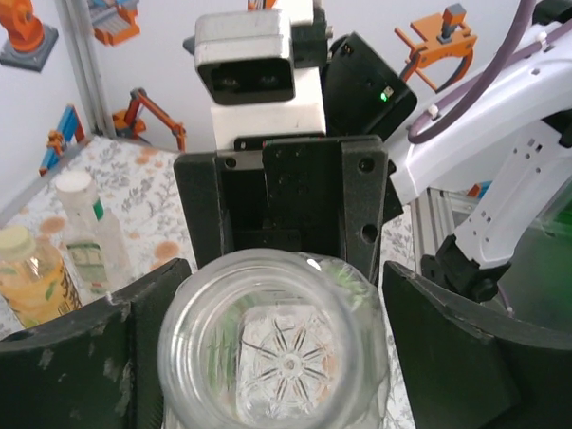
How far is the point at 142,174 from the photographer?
2.460 feet

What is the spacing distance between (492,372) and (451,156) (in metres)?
0.27

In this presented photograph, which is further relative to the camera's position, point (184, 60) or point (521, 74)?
point (184, 60)

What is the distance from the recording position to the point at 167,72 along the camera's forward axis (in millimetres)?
767

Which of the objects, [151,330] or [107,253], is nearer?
[151,330]

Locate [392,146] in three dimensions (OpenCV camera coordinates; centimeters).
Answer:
(8.7, -5.5, 30.5)

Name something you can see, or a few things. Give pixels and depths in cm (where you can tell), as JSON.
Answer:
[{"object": "amber bottle", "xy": [25, 276], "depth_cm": 35.3}, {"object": "slim clear bottle", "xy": [82, 233]}]

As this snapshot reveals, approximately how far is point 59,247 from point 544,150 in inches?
26.71

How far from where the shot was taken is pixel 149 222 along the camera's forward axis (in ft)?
2.16

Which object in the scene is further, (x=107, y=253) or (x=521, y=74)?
(x=107, y=253)

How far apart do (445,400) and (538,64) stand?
30.0 centimetres

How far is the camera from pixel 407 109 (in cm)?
26.4

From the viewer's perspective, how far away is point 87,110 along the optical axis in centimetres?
83.0

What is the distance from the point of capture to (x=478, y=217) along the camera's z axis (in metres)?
0.48

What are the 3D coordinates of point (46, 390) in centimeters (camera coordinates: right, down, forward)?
(-4.2, 3.1, 6.3)

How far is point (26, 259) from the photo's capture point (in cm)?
35.1

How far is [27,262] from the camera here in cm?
35.3

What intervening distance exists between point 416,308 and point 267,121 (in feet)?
0.40
